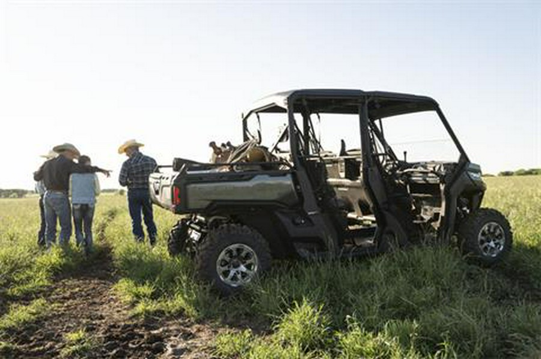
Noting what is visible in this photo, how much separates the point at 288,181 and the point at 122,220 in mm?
9989

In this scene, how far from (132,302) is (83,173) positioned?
3.42 meters

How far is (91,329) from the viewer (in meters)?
4.30

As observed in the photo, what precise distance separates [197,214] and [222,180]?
98 centimetres

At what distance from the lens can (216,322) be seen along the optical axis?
4270 mm

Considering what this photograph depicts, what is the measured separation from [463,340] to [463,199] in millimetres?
3225

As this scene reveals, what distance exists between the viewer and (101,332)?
4168 mm

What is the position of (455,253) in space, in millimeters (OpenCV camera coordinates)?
(2287, 919, 5762)

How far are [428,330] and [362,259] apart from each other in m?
2.21

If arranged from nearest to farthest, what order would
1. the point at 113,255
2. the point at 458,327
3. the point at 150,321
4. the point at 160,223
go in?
the point at 458,327
the point at 150,321
the point at 113,255
the point at 160,223

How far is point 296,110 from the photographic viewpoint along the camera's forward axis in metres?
6.15

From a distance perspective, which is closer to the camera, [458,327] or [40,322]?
[458,327]

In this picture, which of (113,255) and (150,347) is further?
(113,255)

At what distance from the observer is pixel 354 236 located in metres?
5.91

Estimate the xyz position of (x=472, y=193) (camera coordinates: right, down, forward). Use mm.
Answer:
(2715, 182, 6250)

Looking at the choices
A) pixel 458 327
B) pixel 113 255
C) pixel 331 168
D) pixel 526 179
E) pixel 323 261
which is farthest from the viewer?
pixel 526 179

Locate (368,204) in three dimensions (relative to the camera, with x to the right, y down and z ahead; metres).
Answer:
(1.26, 0.32, 5.97)

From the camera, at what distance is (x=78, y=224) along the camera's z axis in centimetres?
785

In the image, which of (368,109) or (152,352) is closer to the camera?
(152,352)

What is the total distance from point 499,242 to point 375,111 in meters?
2.40

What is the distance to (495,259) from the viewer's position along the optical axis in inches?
235

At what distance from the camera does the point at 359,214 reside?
627cm

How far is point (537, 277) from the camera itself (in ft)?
17.7
